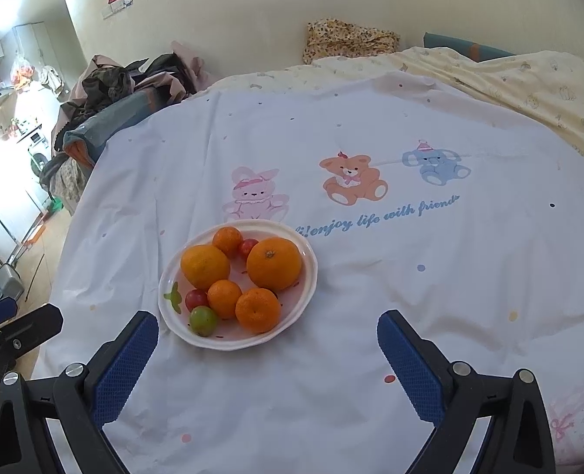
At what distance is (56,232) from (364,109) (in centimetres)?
228.5

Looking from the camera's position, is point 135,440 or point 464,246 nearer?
point 135,440

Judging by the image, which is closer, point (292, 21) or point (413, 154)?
point (413, 154)

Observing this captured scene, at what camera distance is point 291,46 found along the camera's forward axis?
132.1 cm

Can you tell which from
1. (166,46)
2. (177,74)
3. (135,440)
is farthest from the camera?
(166,46)

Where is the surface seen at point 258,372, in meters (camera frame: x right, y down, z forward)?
(-0.030, 0.133, 0.237)

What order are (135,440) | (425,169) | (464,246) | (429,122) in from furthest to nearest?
(429,122)
(425,169)
(464,246)
(135,440)

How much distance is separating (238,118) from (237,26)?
1045mm

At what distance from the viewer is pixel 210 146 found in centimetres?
56.4

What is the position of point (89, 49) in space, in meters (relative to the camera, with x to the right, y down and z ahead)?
(-1.229, -1.198, 0.991)

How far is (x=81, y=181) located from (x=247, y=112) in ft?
1.940

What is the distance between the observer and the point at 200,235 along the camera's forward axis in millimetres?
368

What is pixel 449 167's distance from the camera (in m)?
0.403

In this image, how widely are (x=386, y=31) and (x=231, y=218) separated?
1699mm

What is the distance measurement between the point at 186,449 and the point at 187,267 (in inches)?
7.92

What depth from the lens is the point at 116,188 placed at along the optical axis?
46.7 centimetres

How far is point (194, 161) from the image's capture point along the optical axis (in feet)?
1.763

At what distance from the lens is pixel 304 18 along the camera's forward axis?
1200mm

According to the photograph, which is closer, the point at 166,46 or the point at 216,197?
the point at 216,197

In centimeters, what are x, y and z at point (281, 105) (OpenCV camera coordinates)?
(-2.5, -38.8, 72.2)

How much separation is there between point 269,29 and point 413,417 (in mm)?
1737

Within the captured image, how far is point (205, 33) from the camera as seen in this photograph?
3.782 feet

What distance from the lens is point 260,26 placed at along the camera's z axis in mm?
1197
